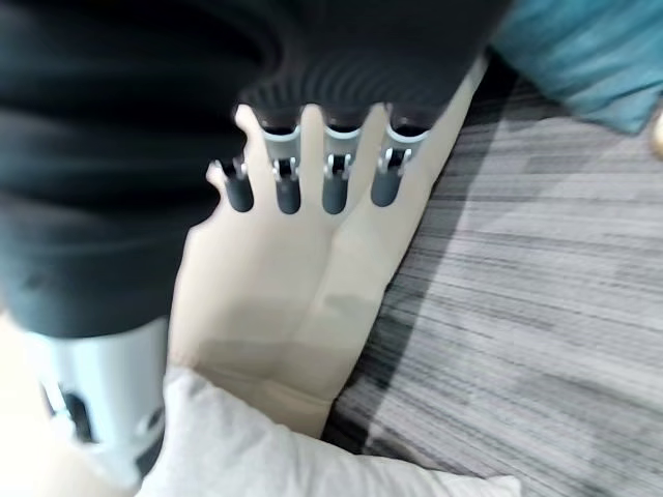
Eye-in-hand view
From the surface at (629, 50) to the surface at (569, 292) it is 31.9 cm.
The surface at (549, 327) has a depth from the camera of 42.3 cm.
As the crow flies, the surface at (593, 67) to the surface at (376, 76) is 56.0 cm.
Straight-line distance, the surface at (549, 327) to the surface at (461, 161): 34.4 cm.
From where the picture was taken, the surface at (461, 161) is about 62.4 cm away.
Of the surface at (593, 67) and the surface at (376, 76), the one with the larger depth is the surface at (593, 67).
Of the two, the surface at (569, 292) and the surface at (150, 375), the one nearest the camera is the surface at (150, 375).
